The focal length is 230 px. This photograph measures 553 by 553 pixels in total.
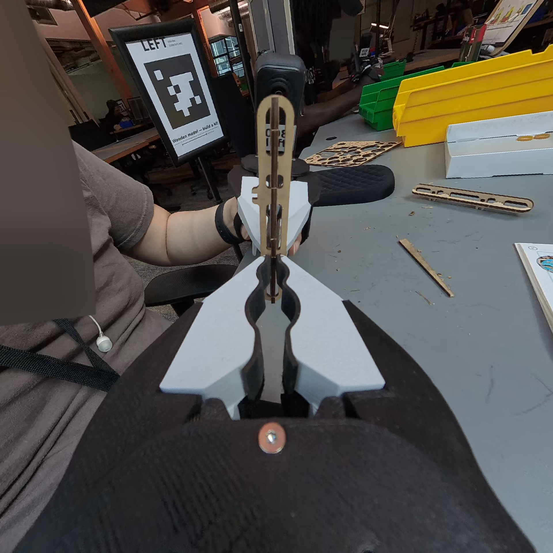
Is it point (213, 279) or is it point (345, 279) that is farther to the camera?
point (213, 279)

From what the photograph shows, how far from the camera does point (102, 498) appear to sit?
0.042 m

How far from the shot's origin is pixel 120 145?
87.70 inches

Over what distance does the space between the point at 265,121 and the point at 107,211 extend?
12.51 inches

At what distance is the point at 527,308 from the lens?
18.5 centimetres

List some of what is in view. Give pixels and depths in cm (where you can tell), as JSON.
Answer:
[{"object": "offcut sheet", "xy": [350, 154], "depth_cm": 55.7}, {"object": "white box", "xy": [499, 149]}, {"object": "wood strip", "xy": [426, 266], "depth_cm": 23.8}]

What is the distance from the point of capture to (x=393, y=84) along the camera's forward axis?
2.524 ft

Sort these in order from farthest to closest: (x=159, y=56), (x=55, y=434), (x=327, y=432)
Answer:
(x=159, y=56) → (x=55, y=434) → (x=327, y=432)

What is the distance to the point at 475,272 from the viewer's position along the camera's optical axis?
22.2 centimetres

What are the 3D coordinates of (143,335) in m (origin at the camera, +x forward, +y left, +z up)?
(0.296, 0.169, -0.075)

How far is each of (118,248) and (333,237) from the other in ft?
1.086

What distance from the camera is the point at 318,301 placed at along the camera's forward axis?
9.5cm

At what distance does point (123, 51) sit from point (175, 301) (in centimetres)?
62.4

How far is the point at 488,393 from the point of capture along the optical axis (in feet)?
0.490

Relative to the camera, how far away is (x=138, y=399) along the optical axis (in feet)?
0.201

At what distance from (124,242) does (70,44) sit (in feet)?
23.959

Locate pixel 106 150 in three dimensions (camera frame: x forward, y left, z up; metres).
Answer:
(2.151, 1.577, 1.168)

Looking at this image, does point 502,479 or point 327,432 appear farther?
point 502,479
